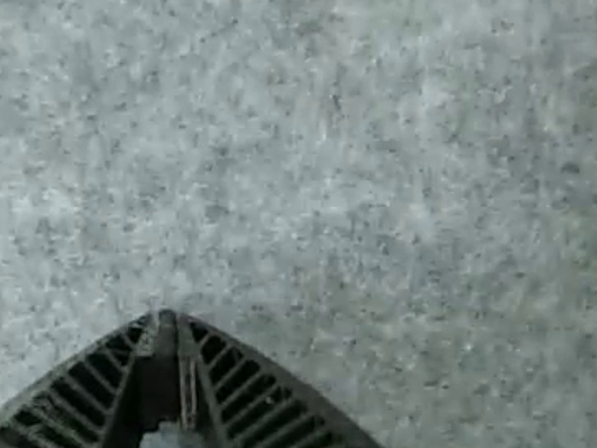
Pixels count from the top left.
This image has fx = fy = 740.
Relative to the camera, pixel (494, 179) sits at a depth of 14.4 cm.
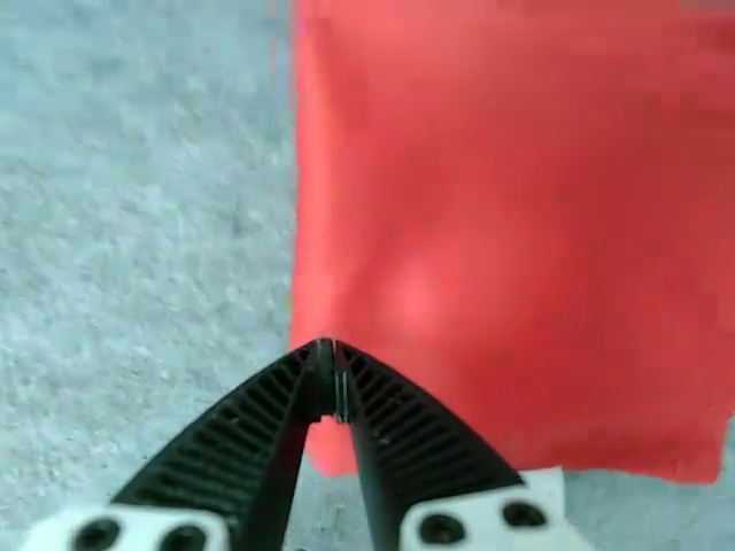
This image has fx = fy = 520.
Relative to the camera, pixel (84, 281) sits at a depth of 19.2 cm.
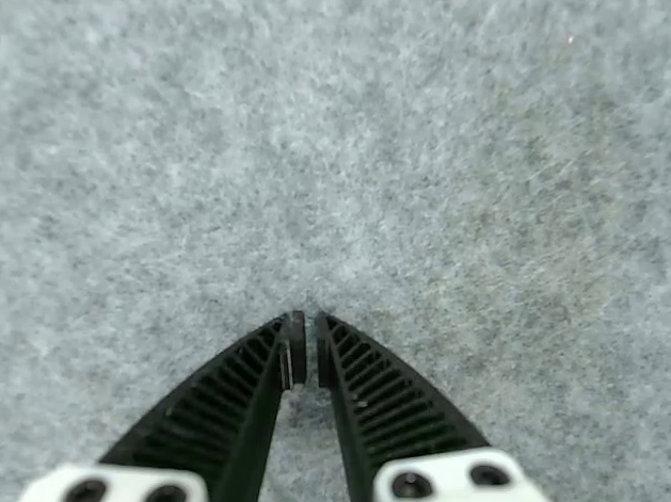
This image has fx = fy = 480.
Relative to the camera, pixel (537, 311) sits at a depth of 13.2 cm.
